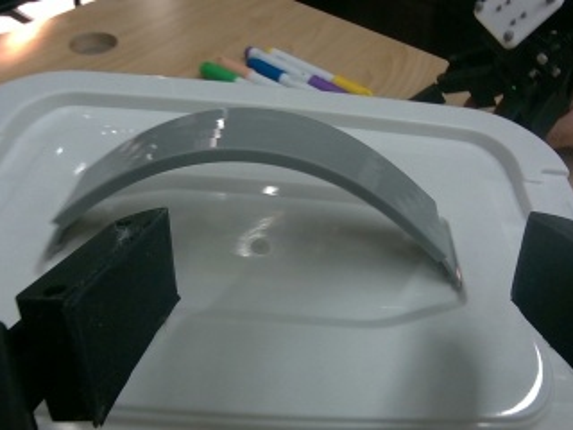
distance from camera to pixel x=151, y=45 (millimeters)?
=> roughly 445 mm
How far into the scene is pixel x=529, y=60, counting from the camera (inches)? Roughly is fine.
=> roughly 11 in
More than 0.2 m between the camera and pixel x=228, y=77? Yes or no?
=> yes
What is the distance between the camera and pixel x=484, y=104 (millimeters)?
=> roughly 356 mm
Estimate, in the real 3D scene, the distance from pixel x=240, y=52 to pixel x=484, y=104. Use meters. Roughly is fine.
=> roughly 0.27 m
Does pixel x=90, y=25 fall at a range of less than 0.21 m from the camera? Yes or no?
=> no
